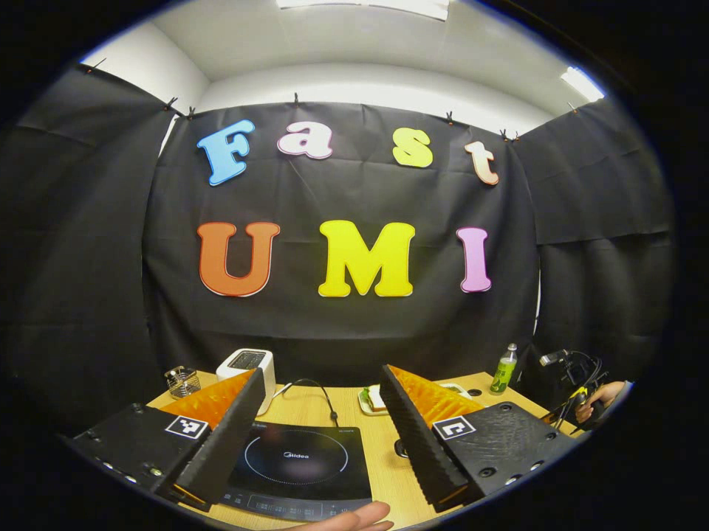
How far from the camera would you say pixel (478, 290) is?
Roughly 38.7 in from the viewpoint.
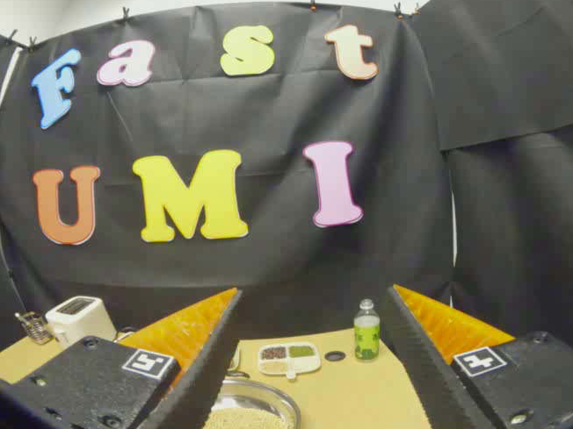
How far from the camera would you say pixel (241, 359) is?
Roughly 27.6 in from the viewpoint.
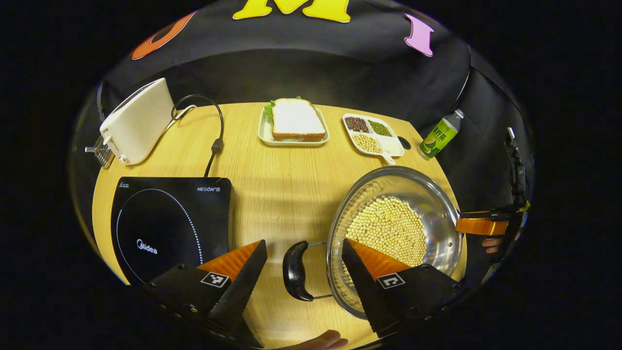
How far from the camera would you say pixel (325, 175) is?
Roughly 11.1 in from the viewpoint.
